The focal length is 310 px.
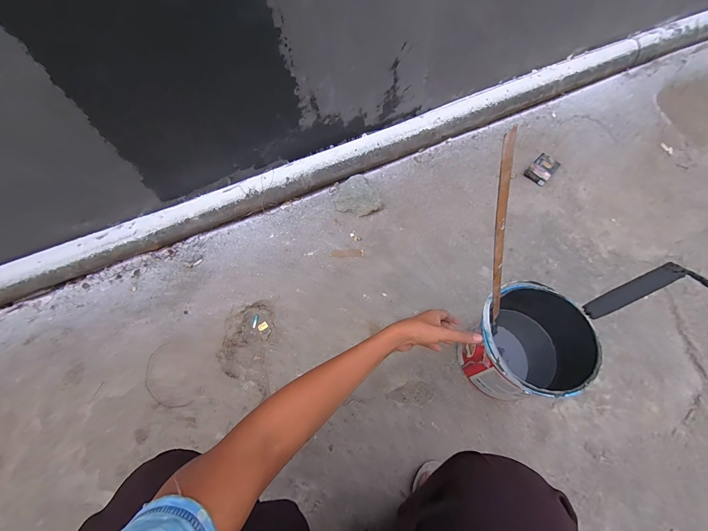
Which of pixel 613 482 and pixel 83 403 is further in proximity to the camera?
pixel 83 403

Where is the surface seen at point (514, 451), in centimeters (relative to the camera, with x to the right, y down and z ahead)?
(31.2, 36.2, 59.6)

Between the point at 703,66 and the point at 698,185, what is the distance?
0.563 metres

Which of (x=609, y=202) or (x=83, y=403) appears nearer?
(x=83, y=403)

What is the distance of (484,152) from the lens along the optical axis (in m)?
0.937

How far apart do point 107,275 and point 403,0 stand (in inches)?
38.28

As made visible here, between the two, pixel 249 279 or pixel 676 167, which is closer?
pixel 249 279

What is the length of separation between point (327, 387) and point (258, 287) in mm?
471

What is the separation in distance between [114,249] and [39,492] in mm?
515

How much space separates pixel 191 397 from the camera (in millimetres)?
673

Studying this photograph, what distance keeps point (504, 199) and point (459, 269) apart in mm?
477

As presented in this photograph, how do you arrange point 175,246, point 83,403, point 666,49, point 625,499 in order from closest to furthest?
point 625,499
point 83,403
point 175,246
point 666,49

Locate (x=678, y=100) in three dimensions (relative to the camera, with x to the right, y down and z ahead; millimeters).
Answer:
(1073, -545, 1012)

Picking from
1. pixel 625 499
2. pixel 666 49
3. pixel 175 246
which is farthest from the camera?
pixel 666 49

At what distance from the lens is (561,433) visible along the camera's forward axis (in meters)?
0.611

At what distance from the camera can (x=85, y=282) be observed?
0.798 m

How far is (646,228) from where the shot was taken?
2.633ft

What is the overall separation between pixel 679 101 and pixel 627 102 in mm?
179

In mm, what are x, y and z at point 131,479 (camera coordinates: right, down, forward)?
(-230, 221, 316)

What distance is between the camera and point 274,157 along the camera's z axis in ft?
2.798

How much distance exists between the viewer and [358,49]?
0.699 metres

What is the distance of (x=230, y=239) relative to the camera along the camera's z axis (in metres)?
0.852

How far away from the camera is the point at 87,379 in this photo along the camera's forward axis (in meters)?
0.697
